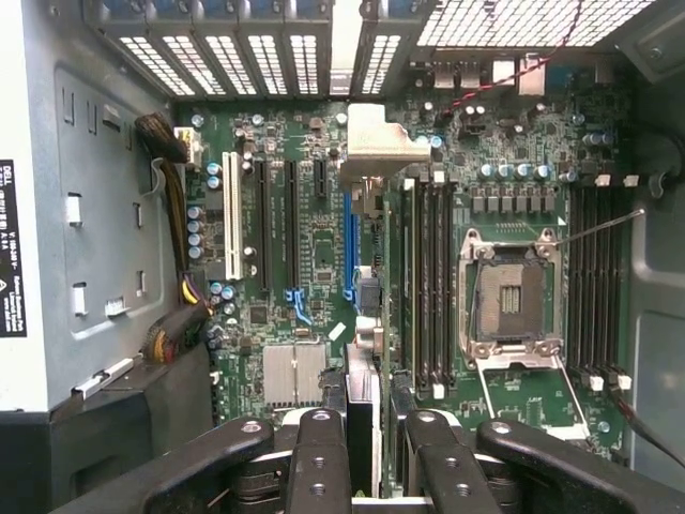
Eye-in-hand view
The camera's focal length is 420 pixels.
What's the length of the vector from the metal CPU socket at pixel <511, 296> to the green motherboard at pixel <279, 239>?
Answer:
About 172 millimetres.
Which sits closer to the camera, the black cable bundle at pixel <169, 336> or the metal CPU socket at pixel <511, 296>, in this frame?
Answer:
The black cable bundle.
